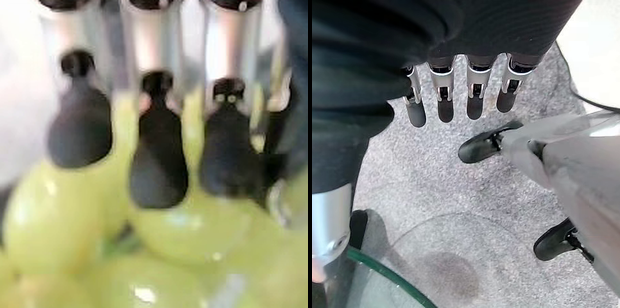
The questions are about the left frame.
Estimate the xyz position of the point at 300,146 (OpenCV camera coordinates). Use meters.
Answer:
(0.029, -0.001, 0.083)

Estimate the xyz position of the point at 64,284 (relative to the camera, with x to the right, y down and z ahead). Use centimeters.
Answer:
(-2.0, 2.9, 9.6)

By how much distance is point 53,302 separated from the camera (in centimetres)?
9.0

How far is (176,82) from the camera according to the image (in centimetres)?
13.2

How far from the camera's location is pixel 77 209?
10.5 cm

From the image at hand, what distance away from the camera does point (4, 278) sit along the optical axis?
0.322 ft

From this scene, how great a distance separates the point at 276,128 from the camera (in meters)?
0.102

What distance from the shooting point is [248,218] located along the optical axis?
3.83 inches

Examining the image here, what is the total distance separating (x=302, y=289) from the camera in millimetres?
88

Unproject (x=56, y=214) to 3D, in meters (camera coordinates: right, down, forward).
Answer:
(-0.023, 0.015, 0.104)

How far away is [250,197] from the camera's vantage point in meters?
0.089

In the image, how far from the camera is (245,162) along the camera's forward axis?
8.9 cm
